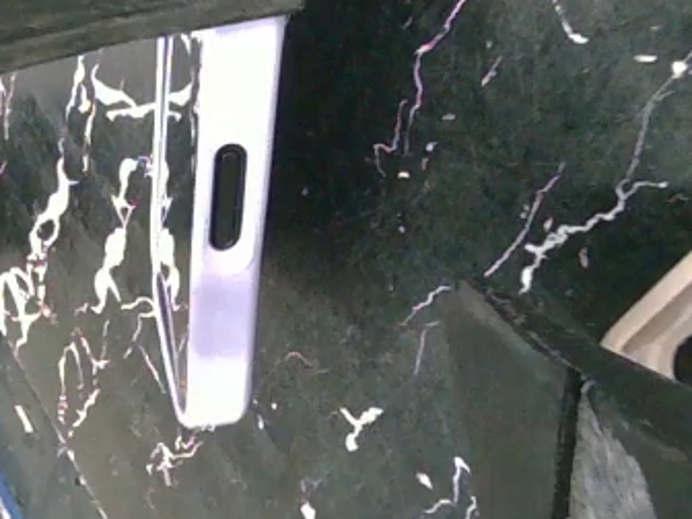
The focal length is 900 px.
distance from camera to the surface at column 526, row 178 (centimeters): 16.4
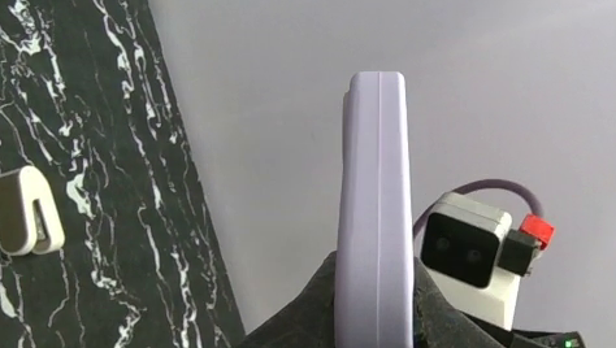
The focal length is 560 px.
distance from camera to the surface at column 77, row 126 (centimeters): 56.7
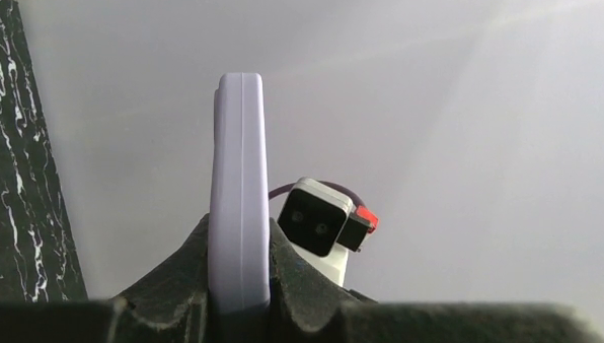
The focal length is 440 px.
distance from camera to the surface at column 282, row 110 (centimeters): 71.5
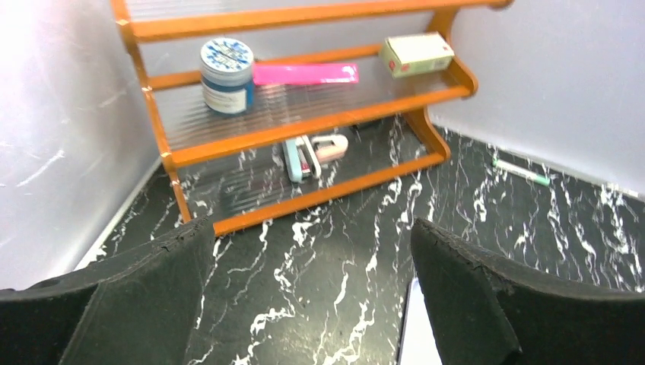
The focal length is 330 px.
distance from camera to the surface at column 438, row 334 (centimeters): 11.6
